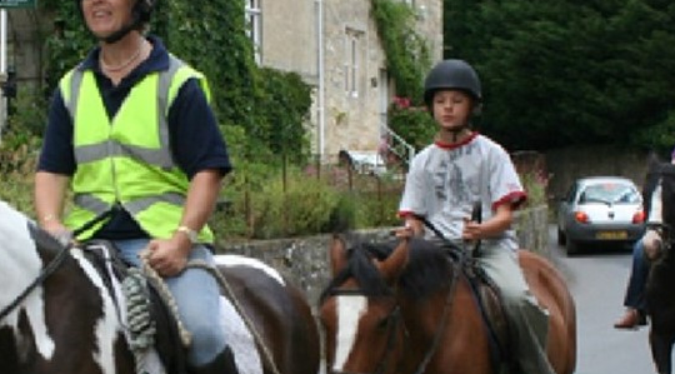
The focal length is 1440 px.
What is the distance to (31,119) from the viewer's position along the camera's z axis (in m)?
22.4

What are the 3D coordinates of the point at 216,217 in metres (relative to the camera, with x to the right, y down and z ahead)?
(-1.42, 0.35, 17.00)

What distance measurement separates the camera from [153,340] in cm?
522

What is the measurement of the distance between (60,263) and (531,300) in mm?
3027

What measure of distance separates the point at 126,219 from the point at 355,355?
3.73ft

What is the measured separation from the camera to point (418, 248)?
6.80 metres

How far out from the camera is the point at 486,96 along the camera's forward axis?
196 ft

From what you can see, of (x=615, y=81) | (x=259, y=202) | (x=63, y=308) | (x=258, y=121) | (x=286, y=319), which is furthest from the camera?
(x=615, y=81)

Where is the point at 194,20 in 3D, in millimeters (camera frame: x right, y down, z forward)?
(-2741, -3184, 27621)

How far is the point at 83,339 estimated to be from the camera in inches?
195

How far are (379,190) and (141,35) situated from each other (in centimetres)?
1646

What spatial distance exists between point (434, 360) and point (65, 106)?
220 cm

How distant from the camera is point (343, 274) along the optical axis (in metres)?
6.27

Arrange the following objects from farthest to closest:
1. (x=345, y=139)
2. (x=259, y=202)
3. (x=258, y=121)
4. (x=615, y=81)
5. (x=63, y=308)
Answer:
(x=615, y=81) → (x=345, y=139) → (x=258, y=121) → (x=259, y=202) → (x=63, y=308)

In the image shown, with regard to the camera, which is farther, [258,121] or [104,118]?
[258,121]

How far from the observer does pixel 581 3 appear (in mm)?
57590

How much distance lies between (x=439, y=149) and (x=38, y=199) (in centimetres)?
262

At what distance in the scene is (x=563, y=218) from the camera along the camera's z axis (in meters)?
34.0

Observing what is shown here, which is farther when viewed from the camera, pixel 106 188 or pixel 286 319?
pixel 286 319

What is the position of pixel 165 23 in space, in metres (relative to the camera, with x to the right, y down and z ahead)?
(-3.13, -2.98, 26.23)

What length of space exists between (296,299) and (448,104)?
54.8 inches

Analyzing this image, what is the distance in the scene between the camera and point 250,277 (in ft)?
21.7

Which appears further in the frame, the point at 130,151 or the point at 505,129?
the point at 505,129
